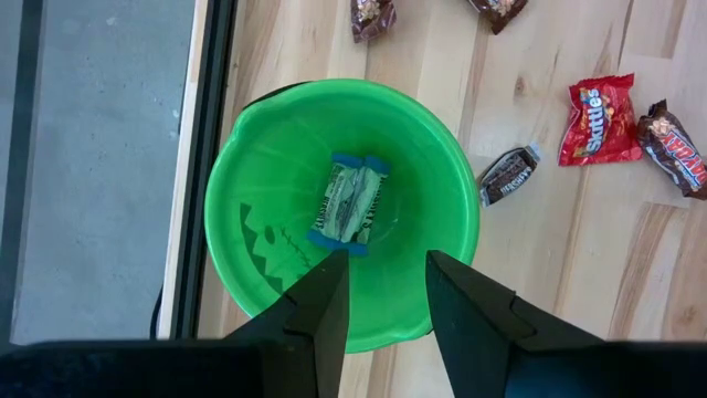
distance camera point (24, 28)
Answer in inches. Maybe 48.3 inches.
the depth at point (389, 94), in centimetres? 20.6 centimetres or so.
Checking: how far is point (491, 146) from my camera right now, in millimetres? Point (491, 146) sits about 334 millimetres away.
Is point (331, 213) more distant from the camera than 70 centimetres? No
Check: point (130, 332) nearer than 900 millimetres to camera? No
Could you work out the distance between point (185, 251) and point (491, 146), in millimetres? About 314 millimetres.
